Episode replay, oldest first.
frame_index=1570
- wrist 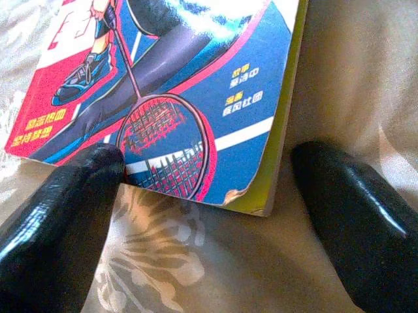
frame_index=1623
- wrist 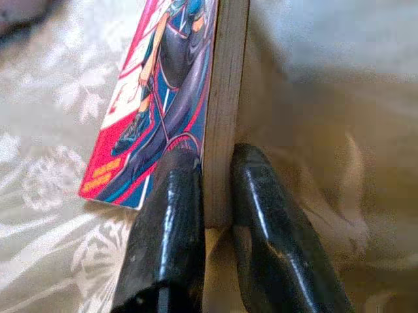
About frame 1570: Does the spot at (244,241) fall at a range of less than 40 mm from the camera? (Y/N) N
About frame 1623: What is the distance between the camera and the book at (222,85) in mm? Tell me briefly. Approximately 79 mm.
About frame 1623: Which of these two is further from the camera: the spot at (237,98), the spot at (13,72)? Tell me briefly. the spot at (13,72)
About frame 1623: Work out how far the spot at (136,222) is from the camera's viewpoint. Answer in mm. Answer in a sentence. The camera is 64 mm from the spot at (136,222).
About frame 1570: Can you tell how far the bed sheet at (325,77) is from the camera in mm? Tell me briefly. Roughly 95 mm.
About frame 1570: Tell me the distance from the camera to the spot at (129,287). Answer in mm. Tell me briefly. 105 mm from the camera.
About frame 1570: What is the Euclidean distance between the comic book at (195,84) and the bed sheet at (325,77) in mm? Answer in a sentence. They're about 48 mm apart.
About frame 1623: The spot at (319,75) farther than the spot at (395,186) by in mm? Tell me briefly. By about 33 mm.
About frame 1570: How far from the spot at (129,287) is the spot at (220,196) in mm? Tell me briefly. 60 mm
